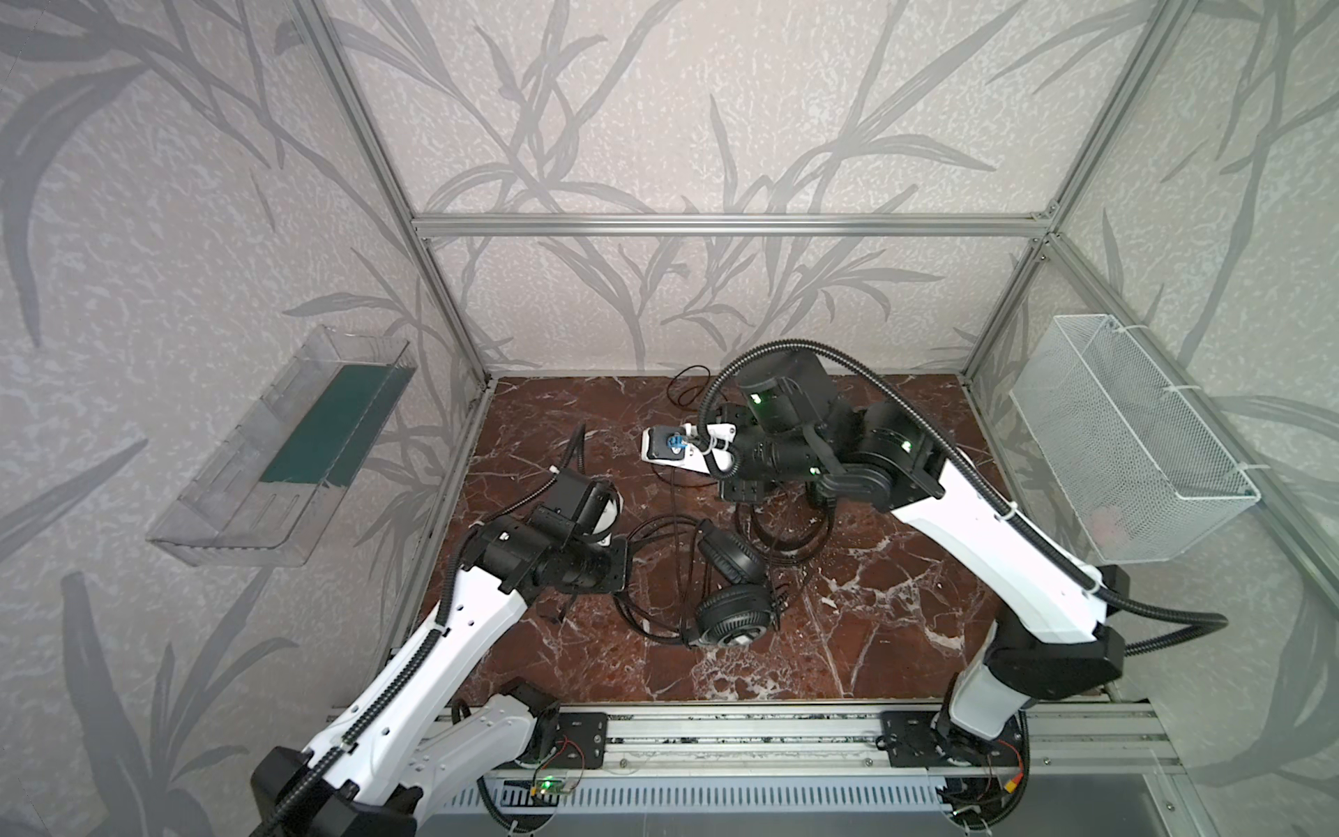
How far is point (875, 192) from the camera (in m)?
0.945
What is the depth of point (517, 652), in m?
0.836
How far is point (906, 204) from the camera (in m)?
0.961
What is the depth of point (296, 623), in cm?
71.9
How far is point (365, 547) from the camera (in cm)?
86.8
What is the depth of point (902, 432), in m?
0.400
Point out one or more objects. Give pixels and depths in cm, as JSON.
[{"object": "aluminium frame crossbar", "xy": [422, 223], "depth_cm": 95.5}]
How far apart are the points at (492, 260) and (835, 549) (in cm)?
87.9
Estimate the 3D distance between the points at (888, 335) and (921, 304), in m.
0.103
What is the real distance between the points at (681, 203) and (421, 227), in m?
0.484
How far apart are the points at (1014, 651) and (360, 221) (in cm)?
108.0
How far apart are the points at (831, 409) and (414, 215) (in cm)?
89.8
